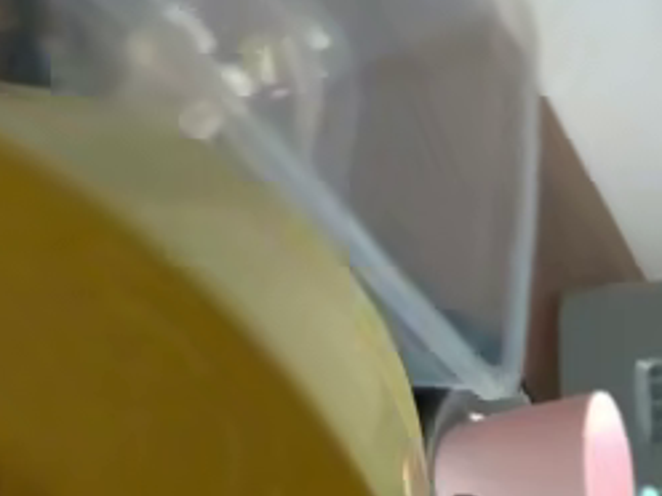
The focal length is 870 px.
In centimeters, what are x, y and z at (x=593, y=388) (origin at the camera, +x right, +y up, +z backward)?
(19.9, -10.6, -63.8)

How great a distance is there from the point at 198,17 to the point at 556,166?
460 millimetres

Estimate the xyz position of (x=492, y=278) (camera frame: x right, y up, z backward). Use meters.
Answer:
(0.057, -0.011, -0.300)

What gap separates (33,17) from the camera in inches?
8.79

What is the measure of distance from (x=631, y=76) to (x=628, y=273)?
0.27 metres

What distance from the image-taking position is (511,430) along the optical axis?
1.306 feet

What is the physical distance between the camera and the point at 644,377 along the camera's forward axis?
2.044 feet

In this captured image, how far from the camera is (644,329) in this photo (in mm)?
642

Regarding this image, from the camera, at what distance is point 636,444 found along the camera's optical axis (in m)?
0.60

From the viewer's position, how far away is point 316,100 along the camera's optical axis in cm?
40.2

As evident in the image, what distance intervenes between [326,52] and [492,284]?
15.8cm

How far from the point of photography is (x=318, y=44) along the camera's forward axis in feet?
1.31

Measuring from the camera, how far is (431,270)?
1.041ft

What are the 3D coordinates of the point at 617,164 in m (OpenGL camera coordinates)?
(0.273, 0.080, -0.797)

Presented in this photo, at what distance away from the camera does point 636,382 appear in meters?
0.62

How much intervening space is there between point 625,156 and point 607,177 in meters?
0.04

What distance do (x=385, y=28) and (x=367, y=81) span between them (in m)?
0.03

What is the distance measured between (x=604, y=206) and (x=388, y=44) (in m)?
0.53
